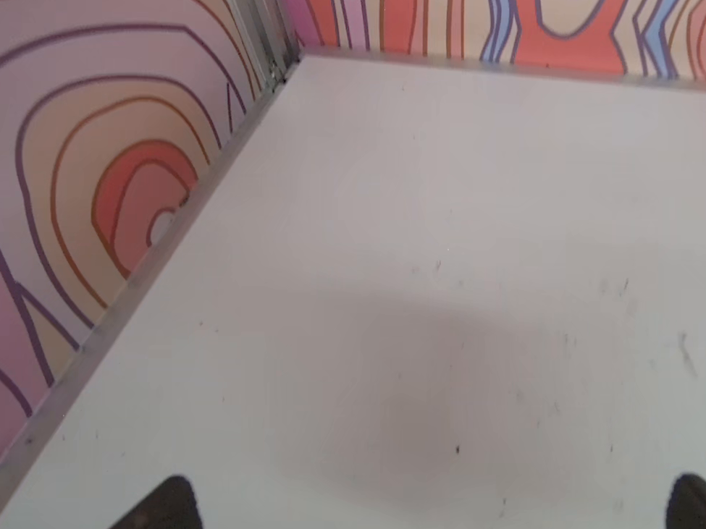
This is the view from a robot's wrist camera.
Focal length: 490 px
Q: What's the depth of point (169, 93) in this frame?
A: approx. 393 mm
Q: What is the true 3D distance from point (171, 92) to point (202, 70)?
A: approx. 38 mm
Q: Please report the distance between the lens and point (202, 70).
A: approx. 419 mm
Q: Out of point (569, 66) and point (596, 378), which one is the farther away?
A: point (569, 66)
Q: How much distance separates the camera from point (435, 140)?
A: approx. 344 mm
Q: need distance point (519, 43) to point (435, 140)
A: approx. 130 mm
